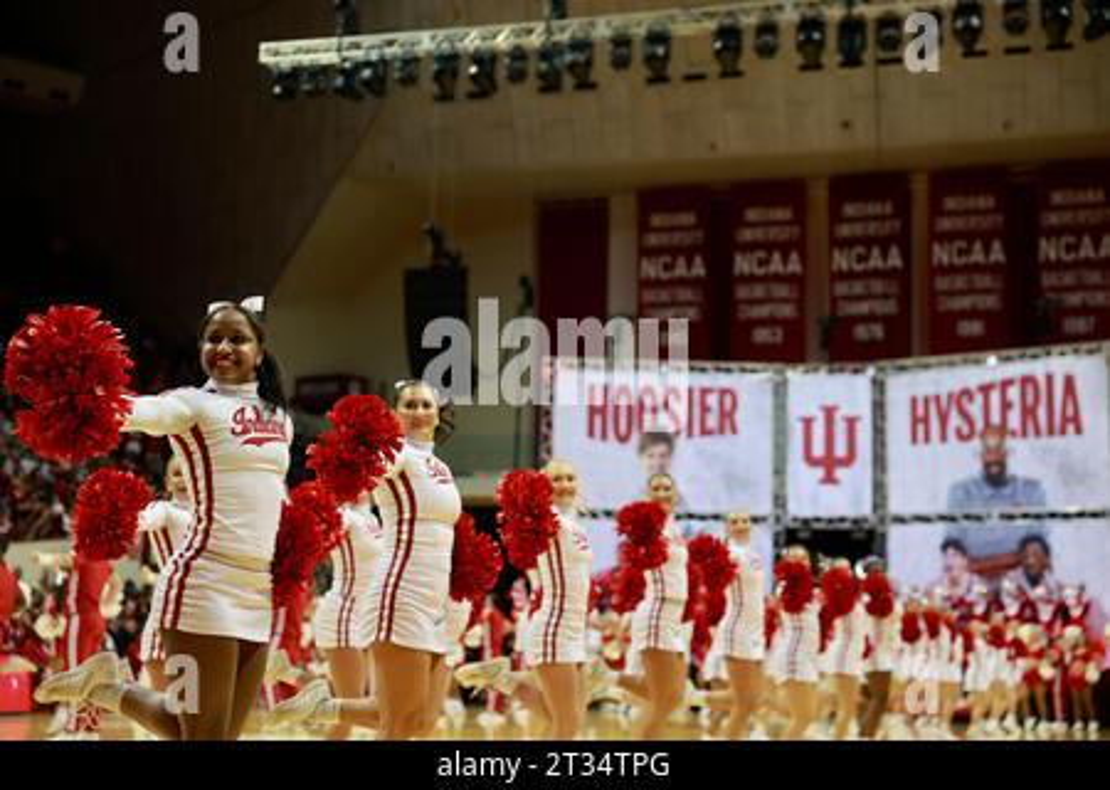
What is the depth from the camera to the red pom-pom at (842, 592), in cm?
1027.3
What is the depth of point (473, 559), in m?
6.160
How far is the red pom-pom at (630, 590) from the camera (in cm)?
782.8
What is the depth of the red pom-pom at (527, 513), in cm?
637.5
